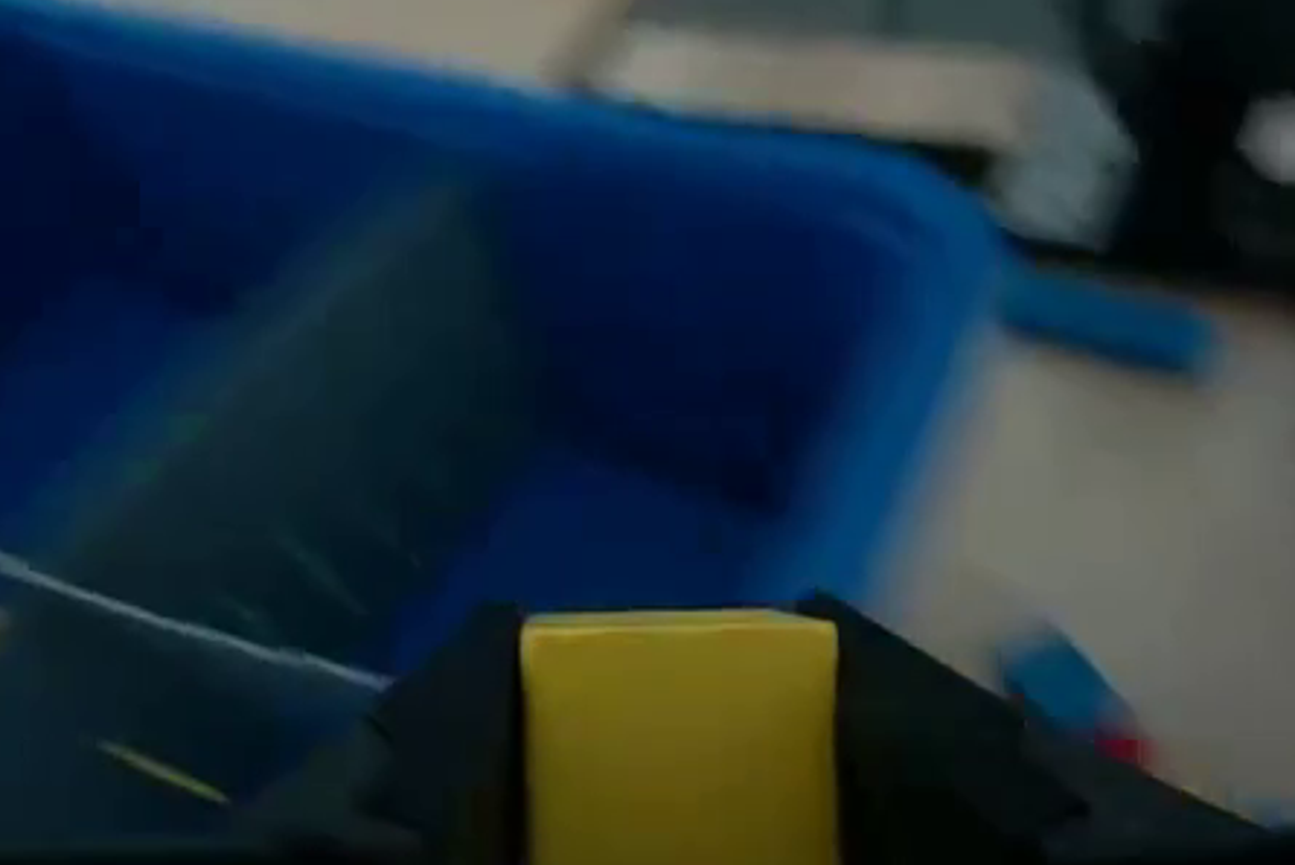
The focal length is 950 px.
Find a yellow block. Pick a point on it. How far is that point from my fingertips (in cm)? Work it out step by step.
Where the fingertips would meet: pixel (676, 645), depth ~ 11.0 cm
Yellow block: pixel (676, 700), depth ~ 8.4 cm
Ahead = object depth - fingertip depth = 8.4 - 11.0 = -2.6 cm
Right of the fingertips ~ -0.2 cm
Down from the fingertips ~ 0.0 cm
Total distance = sqrt(ahead**2 + right**2 + down**2) = sqrt((-2.6)**2 + (-0.2)**2 + 0.0**2) = 2.6 cm
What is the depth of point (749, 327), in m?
0.342
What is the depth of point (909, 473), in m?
0.232
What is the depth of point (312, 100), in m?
0.368
